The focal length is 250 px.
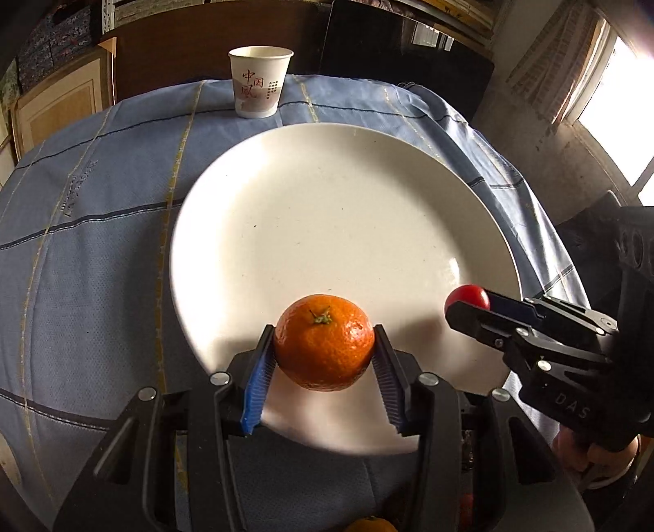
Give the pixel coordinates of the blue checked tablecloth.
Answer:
(82, 229)

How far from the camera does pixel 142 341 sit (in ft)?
0.397

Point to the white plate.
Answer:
[327, 197]

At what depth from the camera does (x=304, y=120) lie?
10.42 inches

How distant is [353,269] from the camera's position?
0.571ft

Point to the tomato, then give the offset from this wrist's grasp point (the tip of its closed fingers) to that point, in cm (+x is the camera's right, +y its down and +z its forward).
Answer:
(470, 295), offset (9.2, -1.9, 0.7)

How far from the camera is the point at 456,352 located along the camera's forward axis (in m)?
0.152

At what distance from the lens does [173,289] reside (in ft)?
0.355

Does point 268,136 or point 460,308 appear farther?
point 268,136

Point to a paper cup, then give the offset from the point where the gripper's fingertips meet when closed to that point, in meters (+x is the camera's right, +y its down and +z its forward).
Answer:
[260, 82], offset (-0.067, -0.236, 0.080)

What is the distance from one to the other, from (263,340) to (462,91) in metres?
1.517

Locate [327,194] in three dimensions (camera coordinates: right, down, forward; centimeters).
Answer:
(0.3, -6.2, 20.1)

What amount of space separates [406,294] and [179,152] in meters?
0.249

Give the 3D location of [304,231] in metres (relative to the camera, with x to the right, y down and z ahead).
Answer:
(-0.014, -0.028, 0.180)

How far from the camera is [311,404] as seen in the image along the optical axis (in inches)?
4.45

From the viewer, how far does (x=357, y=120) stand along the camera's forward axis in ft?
0.963

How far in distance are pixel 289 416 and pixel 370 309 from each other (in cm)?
8.8

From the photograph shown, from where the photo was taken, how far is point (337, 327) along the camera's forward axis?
9.8 centimetres

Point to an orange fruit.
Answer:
(370, 525)

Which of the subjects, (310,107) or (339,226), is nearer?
(339,226)

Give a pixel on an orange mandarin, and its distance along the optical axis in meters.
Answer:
(324, 342), 0.094 meters

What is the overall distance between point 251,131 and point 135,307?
211 millimetres

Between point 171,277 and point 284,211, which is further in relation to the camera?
point 284,211
